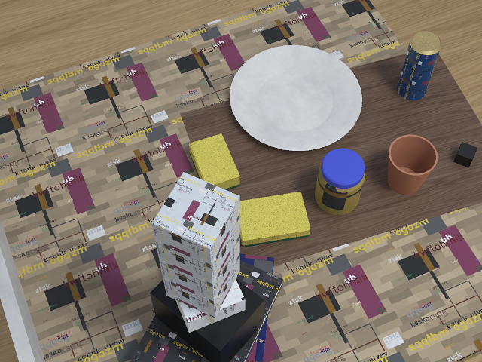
[INFO] lens-to-box at column 199, row 243 distance (feet): 2.7
[INFO] the sponge at column 215, row 162 depth (from camera) (feet): 4.2
[INFO] depth reading for the jar at column 340, row 181 (feet): 3.9
[INFO] the spot at pixel column 233, row 280-to-spot at pixel column 105, row 139 depth gap (feet): 1.1
